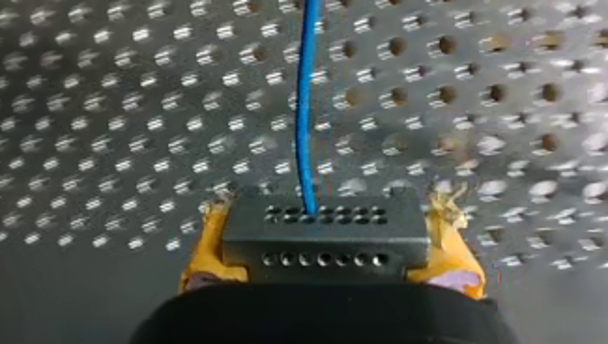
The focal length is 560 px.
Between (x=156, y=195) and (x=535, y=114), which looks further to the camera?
(x=156, y=195)

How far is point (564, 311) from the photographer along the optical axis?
23.8 cm

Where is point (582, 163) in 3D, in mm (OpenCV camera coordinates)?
(113, -3, 224)

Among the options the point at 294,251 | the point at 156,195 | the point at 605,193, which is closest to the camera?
the point at 294,251

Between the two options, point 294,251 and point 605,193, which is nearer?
point 294,251

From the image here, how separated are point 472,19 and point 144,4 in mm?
143

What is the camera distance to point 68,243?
0.981ft

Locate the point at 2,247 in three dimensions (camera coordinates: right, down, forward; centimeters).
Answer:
(-16.2, 4.1, 31.0)

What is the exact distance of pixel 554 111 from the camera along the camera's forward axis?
224 mm

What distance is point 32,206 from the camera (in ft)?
0.982

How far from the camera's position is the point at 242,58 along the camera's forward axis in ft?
0.831

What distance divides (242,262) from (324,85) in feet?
0.457

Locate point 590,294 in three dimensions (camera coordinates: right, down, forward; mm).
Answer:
(122, 52, 234)

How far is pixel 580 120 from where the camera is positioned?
22.2 centimetres

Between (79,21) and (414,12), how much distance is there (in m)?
0.154

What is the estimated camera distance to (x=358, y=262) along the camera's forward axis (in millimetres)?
118

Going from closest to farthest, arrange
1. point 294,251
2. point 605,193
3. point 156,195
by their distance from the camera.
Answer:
point 294,251 < point 605,193 < point 156,195

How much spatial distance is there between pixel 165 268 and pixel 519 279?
170 mm

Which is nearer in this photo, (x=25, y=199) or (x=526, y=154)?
(x=526, y=154)

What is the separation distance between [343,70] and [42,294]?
0.670ft

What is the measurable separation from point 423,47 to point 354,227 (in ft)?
0.439

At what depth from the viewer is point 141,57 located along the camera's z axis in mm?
266

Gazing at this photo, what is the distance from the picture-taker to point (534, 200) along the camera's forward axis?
23.2cm
